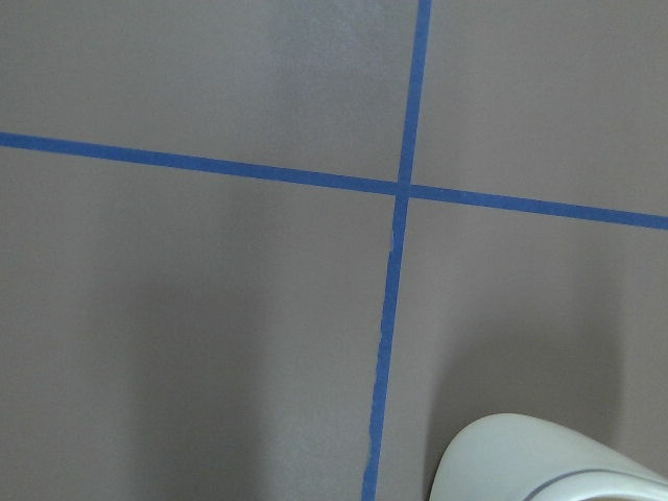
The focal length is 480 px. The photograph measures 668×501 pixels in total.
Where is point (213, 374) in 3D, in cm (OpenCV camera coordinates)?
(-8.8, 9.0, 34.8)

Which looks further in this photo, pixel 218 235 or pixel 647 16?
pixel 647 16

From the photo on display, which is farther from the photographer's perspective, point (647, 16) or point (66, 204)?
point (647, 16)

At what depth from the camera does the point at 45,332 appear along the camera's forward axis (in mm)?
343

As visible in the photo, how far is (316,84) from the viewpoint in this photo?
36.1 cm

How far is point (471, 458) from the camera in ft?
0.99

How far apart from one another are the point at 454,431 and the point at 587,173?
21.9 cm

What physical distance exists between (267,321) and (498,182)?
0.20m

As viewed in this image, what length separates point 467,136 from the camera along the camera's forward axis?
365 millimetres

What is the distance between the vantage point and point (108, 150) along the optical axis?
0.35 m

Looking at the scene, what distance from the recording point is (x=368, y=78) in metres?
0.36

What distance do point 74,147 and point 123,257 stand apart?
0.09 meters

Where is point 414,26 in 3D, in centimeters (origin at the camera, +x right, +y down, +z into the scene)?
(6.0, -16.9, 36.7)

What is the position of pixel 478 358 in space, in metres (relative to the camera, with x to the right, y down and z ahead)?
(0.106, 0.081, 0.358)

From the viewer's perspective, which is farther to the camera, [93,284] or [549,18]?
[549,18]

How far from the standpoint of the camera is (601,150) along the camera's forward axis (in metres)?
0.37

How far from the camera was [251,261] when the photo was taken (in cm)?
35.3

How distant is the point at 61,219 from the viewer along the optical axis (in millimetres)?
347

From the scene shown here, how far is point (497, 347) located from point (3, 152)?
0.39 metres

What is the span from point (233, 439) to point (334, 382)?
0.08m

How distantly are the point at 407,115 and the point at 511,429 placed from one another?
232mm
